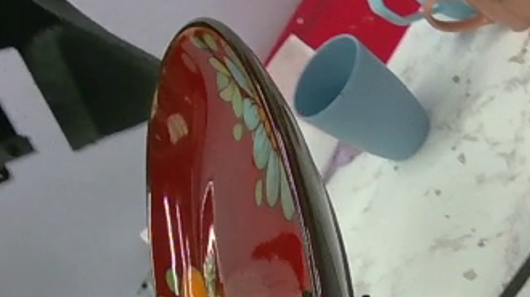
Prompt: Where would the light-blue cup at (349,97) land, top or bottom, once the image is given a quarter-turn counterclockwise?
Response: top

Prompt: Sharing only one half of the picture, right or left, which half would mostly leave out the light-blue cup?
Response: left

